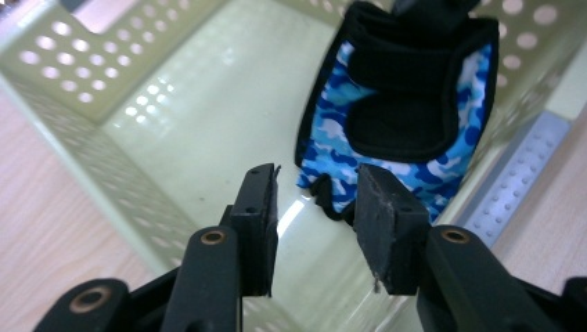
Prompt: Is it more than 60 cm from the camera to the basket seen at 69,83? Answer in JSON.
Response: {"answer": false}

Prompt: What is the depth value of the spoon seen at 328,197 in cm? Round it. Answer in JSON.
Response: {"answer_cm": null}

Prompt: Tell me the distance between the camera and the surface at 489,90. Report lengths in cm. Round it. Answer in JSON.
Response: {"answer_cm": 13}

